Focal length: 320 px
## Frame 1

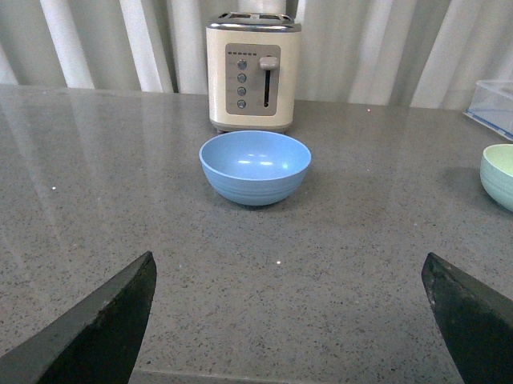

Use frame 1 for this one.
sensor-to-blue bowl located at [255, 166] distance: 44.8cm
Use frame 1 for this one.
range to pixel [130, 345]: 8.5cm
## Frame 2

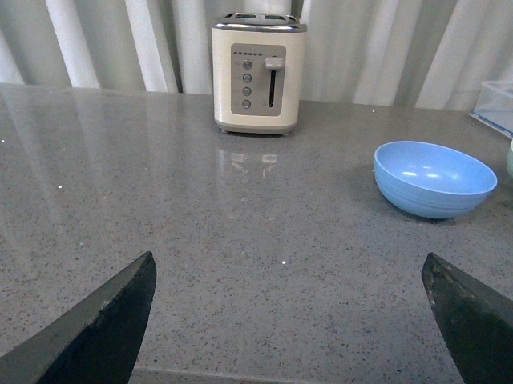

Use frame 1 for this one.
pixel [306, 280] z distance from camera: 29.1cm
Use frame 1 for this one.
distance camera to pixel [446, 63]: 70.0cm
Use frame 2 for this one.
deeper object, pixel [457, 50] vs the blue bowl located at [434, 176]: Pixel [457, 50]
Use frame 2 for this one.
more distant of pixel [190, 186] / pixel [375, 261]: Pixel [190, 186]
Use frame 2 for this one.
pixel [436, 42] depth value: 69.3cm
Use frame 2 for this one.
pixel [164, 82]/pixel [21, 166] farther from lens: Pixel [164, 82]
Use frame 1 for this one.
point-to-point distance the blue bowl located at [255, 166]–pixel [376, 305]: 24.7cm
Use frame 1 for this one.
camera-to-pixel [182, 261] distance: 30.4cm
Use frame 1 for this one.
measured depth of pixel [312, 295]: 27.5cm
